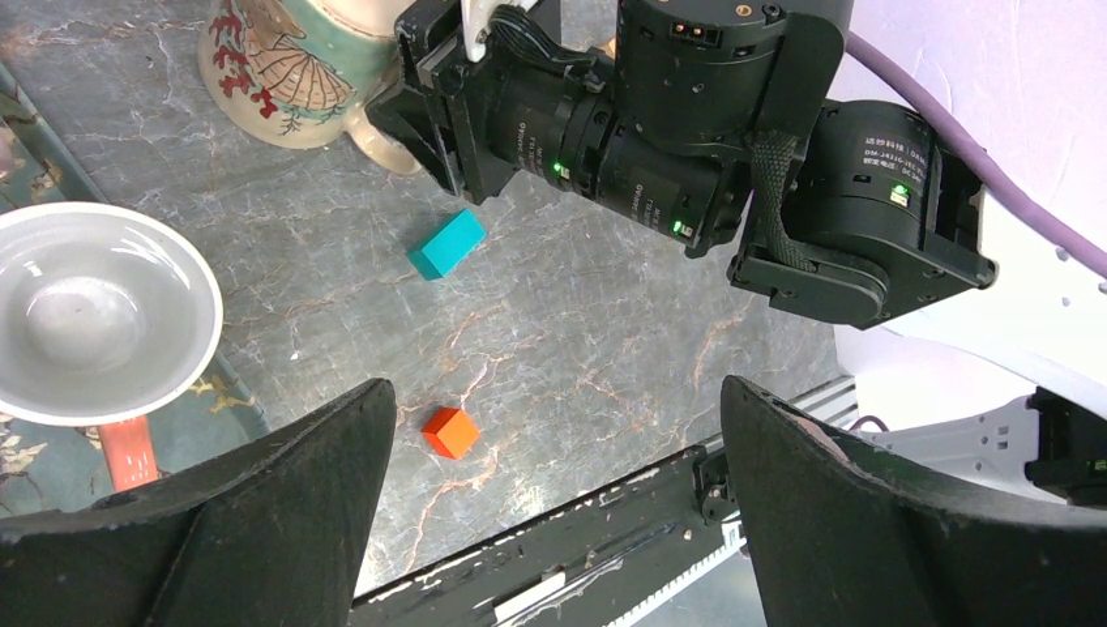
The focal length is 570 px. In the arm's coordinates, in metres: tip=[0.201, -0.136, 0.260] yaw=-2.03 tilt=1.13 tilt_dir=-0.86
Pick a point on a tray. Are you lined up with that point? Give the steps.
Tray: pixel (51, 457)
Where the gripper would land, going straight down: (294, 379)
Error right in the picture ~ -0.109 m
Error up in the picture ~ -0.036 m
Picture right, in the arm's axes = (cos(yaw), sin(yaw)) = (cos(-2.03), sin(-2.03)) = (-0.443, -0.896)
Picture up, in the arm's axes = (-sin(yaw), cos(yaw)) = (0.896, -0.443)
Move = error right * picture right + error up * picture up = -0.109 * (-0.443, -0.896) + (-0.036) * (0.896, -0.443) = (0.016, 0.114) m
New position = tip + move = (0.201, -0.136) + (0.016, 0.114) = (0.217, -0.022) m
Distance to move = sqrt(0.016**2 + 0.114**2) = 0.115 m
Lined up (within 0.02 m)? 0.115 >= 0.02, so no
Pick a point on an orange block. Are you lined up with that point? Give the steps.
Orange block: pixel (451, 431)
Where the gripper would land, going straight down: (294, 379)
Error right in the picture ~ 0.096 m
Error up in the picture ~ -0.036 m
Picture right, in the arm's axes = (cos(yaw), sin(yaw)) = (cos(-2.03), sin(-2.03)) = (-0.443, -0.896)
Picture up, in the arm's axes = (-sin(yaw), cos(yaw)) = (0.896, -0.443)
Move = error right * picture right + error up * picture up = 0.096 * (-0.443, -0.896) + (-0.036) * (0.896, -0.443) = (-0.075, -0.070) m
New position = tip + move = (0.201, -0.136) + (-0.075, -0.070) = (0.126, -0.206) m
Distance to move = sqrt((-0.075)**2 + (-0.070)**2) = 0.103 m
Lined up (within 0.02 m)? 0.103 >= 0.02, so no
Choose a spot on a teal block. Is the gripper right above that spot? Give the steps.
Teal block: pixel (436, 257)
Where the gripper would land, going straight down: (294, 379)
Error right in the picture ~ 0.082 m
Error up in the picture ~ 0.083 m
Picture right, in the arm's axes = (cos(yaw), sin(yaw)) = (cos(-2.03), sin(-2.03)) = (-0.443, -0.896)
Picture up, in the arm's axes = (-sin(yaw), cos(yaw)) = (0.896, -0.443)
Move = error right * picture right + error up * picture up = 0.082 * (-0.443, -0.896) + 0.083 * (0.896, -0.443) = (0.038, -0.110) m
New position = tip + move = (0.201, -0.136) + (0.038, -0.110) = (0.239, -0.246) m
Distance to move = sqrt(0.038**2 + (-0.110)**2) = 0.116 m
Lined up (within 0.02 m)? 0.116 >= 0.02, so no
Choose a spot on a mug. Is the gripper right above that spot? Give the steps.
Mug: pixel (298, 55)
Where the gripper would land, going straight down: (294, 379)
Error right in the picture ~ -0.031 m
Error up in the picture ~ 0.152 m
Picture right, in the arm's axes = (cos(yaw), sin(yaw)) = (cos(-2.03), sin(-2.03)) = (-0.443, -0.896)
Picture up, in the arm's axes = (-sin(yaw), cos(yaw)) = (0.896, -0.443)
Move = error right * picture right + error up * picture up = -0.031 * (-0.443, -0.896) + 0.152 * (0.896, -0.443) = (0.150, -0.040) m
New position = tip + move = (0.201, -0.136) + (0.150, -0.040) = (0.351, -0.176) m
Distance to move = sqrt(0.150**2 + (-0.040)**2) = 0.155 m
Lined up (within 0.02 m)? 0.155 >= 0.02, so no
